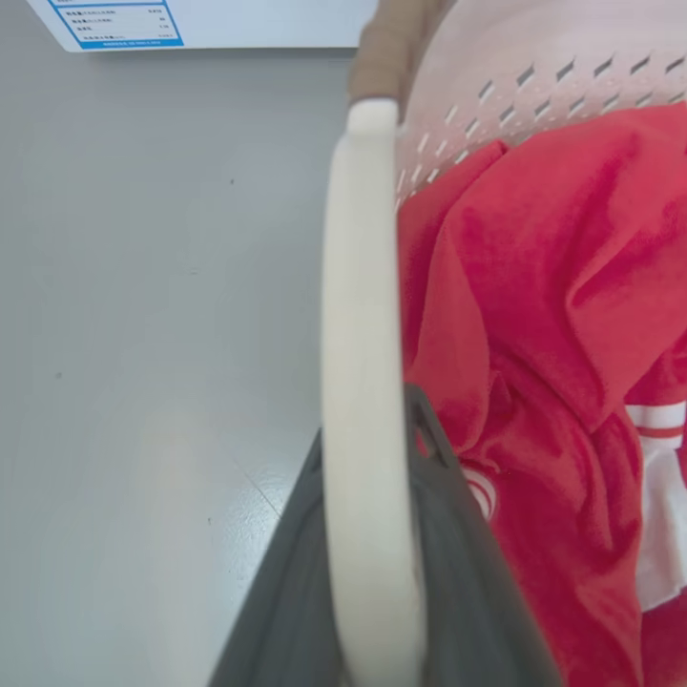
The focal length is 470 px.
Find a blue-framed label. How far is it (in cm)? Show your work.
Position in the image: (115, 25)
Endpoints: (65, 25), (176, 25)
Span in the image = 176 − 65 = 111 px
Physical span ≈ 4.8 cm
Depth = focal length × physical span / span in the image = 470 × 4.8 / 111 = 20.3 cm
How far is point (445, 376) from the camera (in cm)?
13.1
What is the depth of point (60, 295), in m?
0.203
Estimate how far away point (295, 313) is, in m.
0.212
